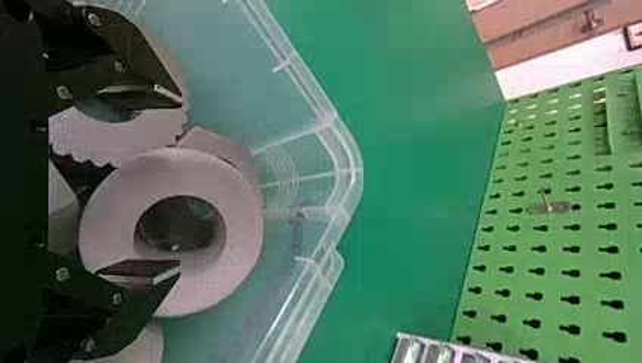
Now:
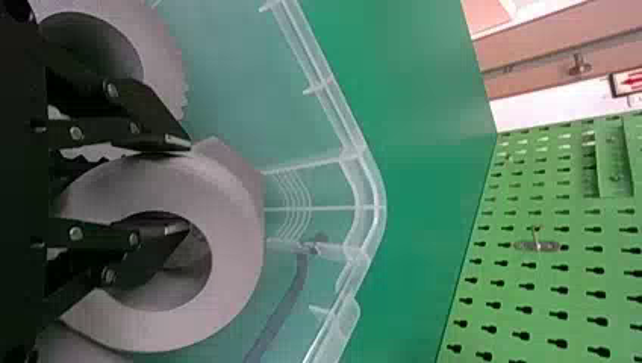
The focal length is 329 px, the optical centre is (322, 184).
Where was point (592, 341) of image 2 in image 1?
[605, 294]
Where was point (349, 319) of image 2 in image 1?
[333, 268]
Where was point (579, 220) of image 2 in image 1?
[590, 178]
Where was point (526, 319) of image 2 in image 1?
[539, 280]
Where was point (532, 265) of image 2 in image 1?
[543, 227]
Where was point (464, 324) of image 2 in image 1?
[478, 290]
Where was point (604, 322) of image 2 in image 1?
[618, 276]
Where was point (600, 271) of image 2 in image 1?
[612, 227]
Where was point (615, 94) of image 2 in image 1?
[630, 47]
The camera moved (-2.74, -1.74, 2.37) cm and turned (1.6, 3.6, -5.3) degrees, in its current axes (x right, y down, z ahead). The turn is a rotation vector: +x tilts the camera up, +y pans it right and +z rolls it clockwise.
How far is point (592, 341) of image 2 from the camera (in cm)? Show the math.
In image 1: (605, 294)
Lens distortion: small
Without the rotation = (605, 294) rotated by (-1.6, -3.6, 5.3) degrees = (562, 323)
Shift in x = 562 - 592 = -30 px
Pixels from centre = 562 - 322 = 240 px
Depth = (focal length × move right - pixels from centre × move ahead) / shift = (329 × (-2.74) - 240 × 2.37) / (-30) = (-901.46 - 568.8) / (-30) = -1470.26 / (-30) = 49.0 cm
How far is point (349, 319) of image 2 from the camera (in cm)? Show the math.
In image 1: (333, 268)
Lens distortion: small
Without the rotation = (333, 268) rotated by (-1.6, -3.6, 5.3) degrees = (304, 278)
Shift in x = 304 - 349 = -45 px
Pixels from centre = 304 - 322 = -18 px
Depth = (focal length × move right - pixels from centre × move ahead) / shift = (329 × (-2.74) - (-18) × 2.37) / (-45) = (-901.46 - (-42.66)) / (-45) = -858.8 / (-45) = 19.1 cm
